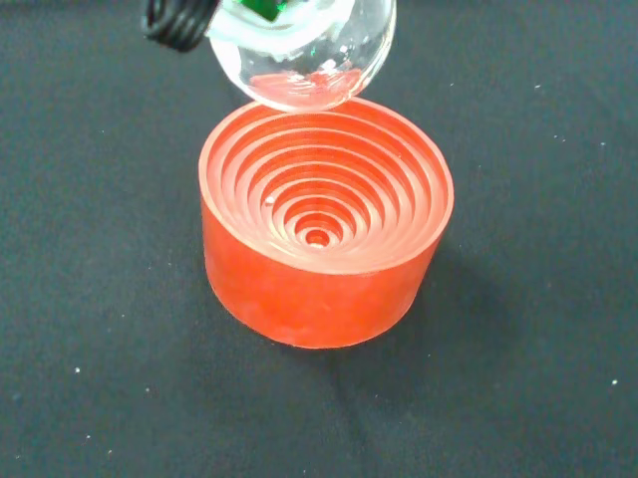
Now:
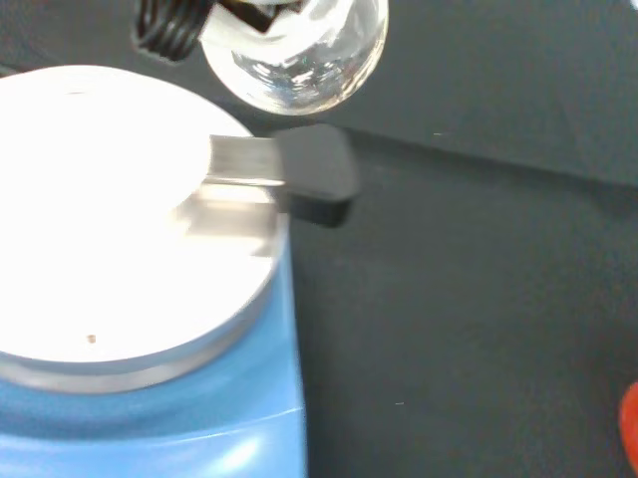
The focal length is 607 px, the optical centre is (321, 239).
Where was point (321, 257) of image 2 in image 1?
out of view
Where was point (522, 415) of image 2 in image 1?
[31, 287]
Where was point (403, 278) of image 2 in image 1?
out of view
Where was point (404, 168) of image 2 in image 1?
out of view
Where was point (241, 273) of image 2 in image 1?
out of view
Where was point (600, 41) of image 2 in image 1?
out of view
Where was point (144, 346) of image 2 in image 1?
out of view
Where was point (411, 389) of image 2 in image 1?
out of view
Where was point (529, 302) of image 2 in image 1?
[71, 150]
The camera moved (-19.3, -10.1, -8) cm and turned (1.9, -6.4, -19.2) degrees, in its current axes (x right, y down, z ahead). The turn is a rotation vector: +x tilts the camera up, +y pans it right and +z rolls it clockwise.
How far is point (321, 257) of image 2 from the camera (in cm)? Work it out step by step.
Same point in image 1: out of view, so can't triangulate
Depth by eye ≈ 35.5 cm
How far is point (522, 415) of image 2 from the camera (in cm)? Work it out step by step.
Same point in image 1: (31, 287)
Lens distortion: small
With the camera's turn undone = (31, 287) rotated by (-1.9, 6.4, 19.2) degrees = (106, 221)
Shift in x = 106 - 522 = -416 px
Pixels from centre = 106 - 321 = -215 px
Depth = (focal length * move right - pixels from centre * move ahead) / shift = (607 * (-19.3) - (-215) * (-8)) / (-416) = (-11715.1 - 1720) / (-416) = -13435.1 / (-416) = 32.3 cm
